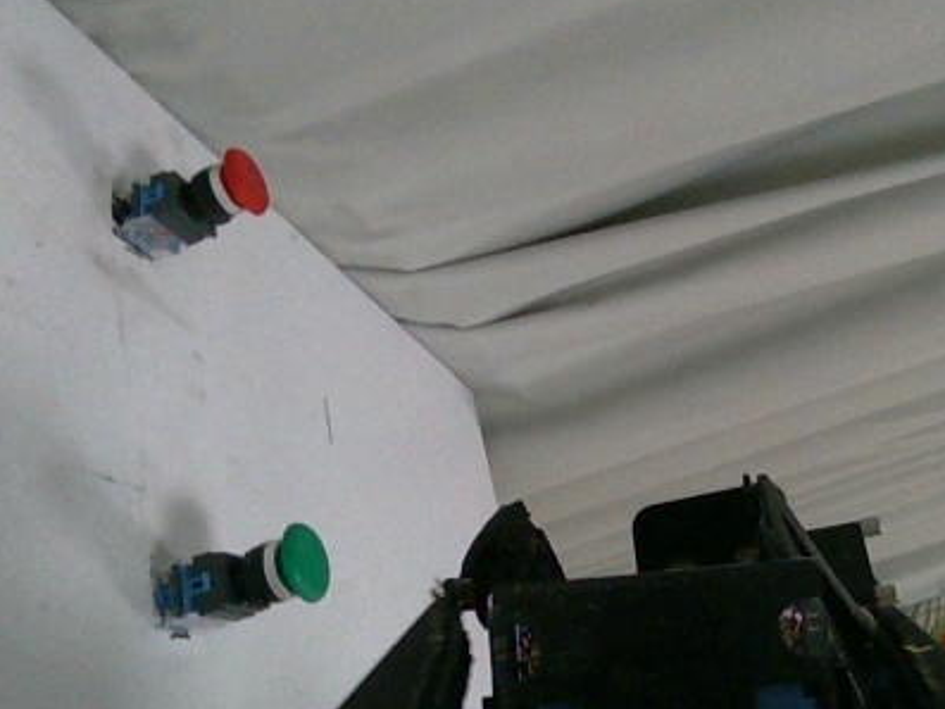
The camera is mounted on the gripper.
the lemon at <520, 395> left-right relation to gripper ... no lemon in this image
pixel of the green-capped button ... <246, 572>
